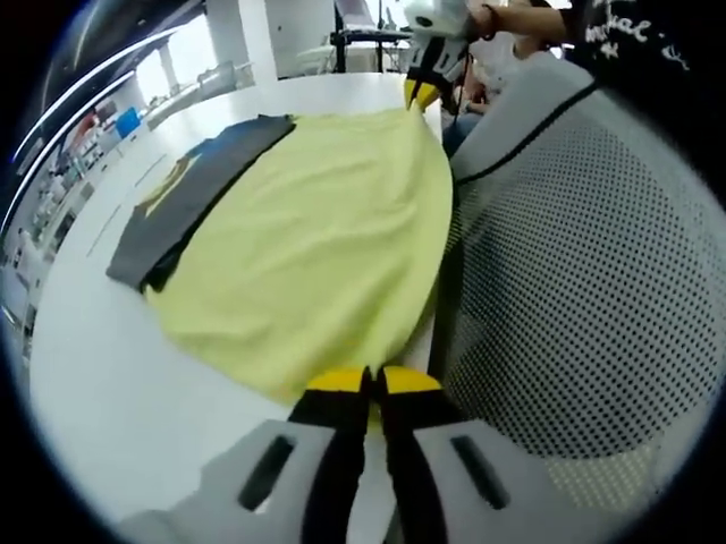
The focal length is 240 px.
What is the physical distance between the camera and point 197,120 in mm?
437

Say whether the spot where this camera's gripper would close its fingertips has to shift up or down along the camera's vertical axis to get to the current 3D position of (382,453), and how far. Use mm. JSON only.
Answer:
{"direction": "down", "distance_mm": 44}

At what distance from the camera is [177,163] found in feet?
0.90

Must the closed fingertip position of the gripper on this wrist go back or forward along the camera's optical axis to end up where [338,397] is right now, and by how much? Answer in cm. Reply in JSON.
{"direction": "back", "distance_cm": 3.9}

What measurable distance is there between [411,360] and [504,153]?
0.16 m

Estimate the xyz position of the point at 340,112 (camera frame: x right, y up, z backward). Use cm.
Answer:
(-4.9, 25.0, -32.1)

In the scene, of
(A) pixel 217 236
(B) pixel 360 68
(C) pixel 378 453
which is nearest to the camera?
(C) pixel 378 453

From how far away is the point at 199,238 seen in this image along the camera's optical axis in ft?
0.60

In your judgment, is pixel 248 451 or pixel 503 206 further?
pixel 503 206

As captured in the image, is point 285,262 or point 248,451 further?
point 285,262

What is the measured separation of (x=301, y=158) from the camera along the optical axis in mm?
239

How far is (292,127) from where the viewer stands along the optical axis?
289 millimetres

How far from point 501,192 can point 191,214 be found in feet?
0.94

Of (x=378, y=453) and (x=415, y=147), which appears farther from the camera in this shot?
(x=415, y=147)

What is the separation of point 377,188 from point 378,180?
0.038 feet

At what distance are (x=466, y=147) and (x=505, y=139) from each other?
0.222ft

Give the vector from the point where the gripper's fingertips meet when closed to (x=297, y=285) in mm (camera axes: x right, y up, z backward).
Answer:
(-45, 41, -24)

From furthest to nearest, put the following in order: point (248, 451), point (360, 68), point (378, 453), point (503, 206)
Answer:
point (360, 68) > point (503, 206) > point (378, 453) > point (248, 451)

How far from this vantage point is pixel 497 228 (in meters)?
0.14

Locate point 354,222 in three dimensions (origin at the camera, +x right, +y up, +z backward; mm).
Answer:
(-13, 35, -171)

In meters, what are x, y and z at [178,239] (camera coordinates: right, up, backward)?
(-0.188, 0.030, -0.178)

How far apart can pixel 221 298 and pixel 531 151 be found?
23.1 centimetres

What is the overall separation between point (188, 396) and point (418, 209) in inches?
8.39

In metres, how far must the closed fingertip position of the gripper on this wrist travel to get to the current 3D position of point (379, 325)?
0.02

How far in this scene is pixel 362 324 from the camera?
13.2 centimetres

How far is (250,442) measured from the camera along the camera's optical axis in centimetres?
5.2

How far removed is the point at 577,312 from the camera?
0.239ft
